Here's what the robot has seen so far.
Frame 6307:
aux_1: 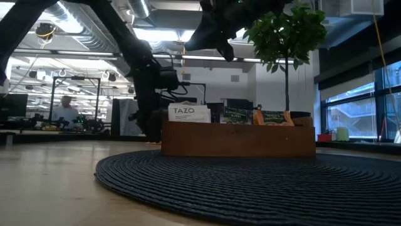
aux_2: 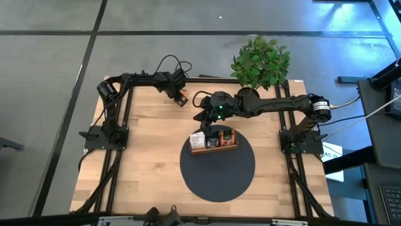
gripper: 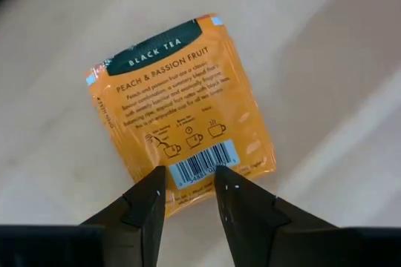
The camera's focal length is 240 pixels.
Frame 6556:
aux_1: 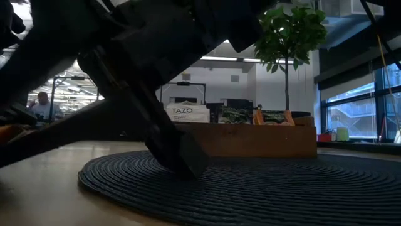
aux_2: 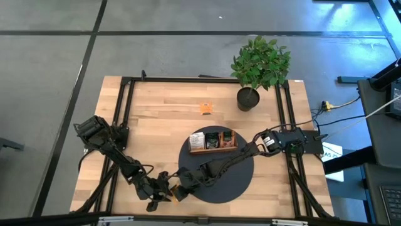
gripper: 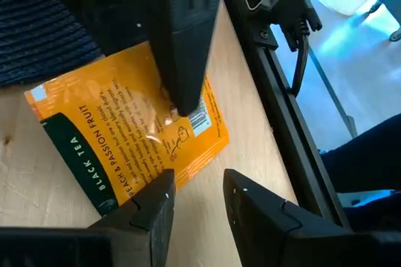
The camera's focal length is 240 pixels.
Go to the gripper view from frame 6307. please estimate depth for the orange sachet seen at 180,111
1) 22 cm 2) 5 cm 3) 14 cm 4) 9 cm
4
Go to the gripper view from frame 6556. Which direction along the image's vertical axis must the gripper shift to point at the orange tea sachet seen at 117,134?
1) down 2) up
2
